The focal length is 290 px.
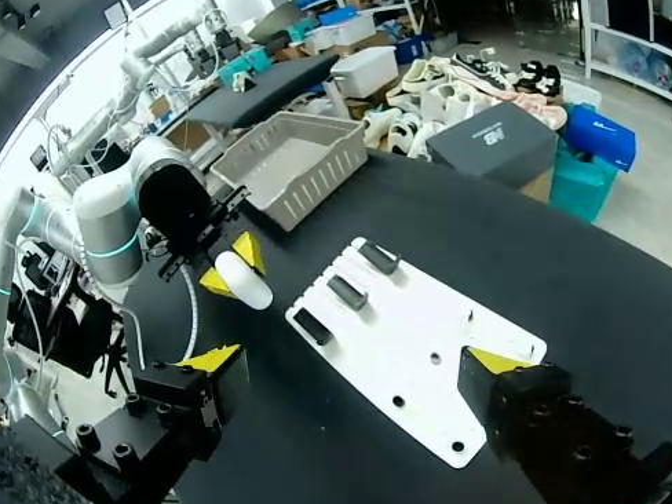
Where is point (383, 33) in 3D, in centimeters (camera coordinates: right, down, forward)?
(42.1, -209.4, 218.4)

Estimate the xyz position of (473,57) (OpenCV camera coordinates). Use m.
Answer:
(0.584, -0.851, 0.952)

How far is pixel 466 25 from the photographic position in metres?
2.883

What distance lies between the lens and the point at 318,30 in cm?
217.8

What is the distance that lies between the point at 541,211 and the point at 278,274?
1.352 ft

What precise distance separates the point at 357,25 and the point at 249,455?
9.368 feet

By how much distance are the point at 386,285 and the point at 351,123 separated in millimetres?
327

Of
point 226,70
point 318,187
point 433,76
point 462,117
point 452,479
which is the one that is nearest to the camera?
point 452,479

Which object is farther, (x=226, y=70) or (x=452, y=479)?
(x=226, y=70)

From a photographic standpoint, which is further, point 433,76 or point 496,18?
point 496,18

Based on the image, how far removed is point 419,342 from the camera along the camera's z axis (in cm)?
30.1

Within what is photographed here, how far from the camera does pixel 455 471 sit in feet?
0.682

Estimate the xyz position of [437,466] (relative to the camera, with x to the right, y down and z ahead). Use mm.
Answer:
(96, 216, 219)

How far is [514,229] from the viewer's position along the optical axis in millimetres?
337

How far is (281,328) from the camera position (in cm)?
39.6

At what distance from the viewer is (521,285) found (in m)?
0.292

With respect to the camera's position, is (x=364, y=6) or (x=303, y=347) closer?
(x=303, y=347)

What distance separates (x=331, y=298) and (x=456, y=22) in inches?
167.36

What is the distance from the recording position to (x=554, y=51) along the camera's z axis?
6.413ft

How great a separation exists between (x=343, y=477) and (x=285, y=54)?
149.95 inches

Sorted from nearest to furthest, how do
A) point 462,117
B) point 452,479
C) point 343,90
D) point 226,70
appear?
point 452,479, point 462,117, point 343,90, point 226,70

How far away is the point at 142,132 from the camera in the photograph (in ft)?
9.115

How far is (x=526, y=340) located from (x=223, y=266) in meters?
0.303
